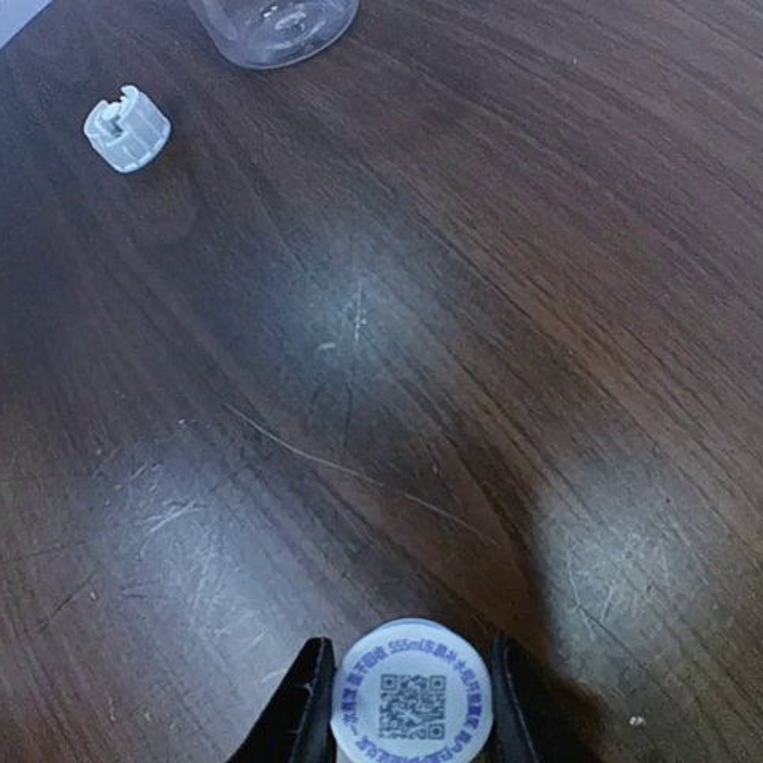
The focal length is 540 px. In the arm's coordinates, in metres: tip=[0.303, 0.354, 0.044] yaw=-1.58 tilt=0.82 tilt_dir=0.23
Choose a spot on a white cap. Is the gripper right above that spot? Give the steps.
White cap: pixel (126, 131)
Spot straight below the gripper: (409, 667)
Gap right in the image ~ -0.118 m
Gap up in the image ~ 0.185 m
Image right, in the arm's axes = (cos(yaw), sin(yaw)) = (cos(-1.58), sin(-1.58)) = (-0.009, -1.000)
Image up, in the arm's axes = (-sin(yaw), cos(yaw)) = (1.000, -0.009)
Move = gap right * image right + gap up * image up = -0.118 * (-0.009, -1.000) + 0.185 * (1.000, -0.009) = (0.186, 0.116) m
Target = tip + move = (0.303, 0.354) + (0.186, 0.116) = (0.489, 0.470) m
Distance to move = sqrt(0.186**2 + 0.116**2) = 0.219 m
Lined up (within 0.02 m)? 0.219 >= 0.02, so no
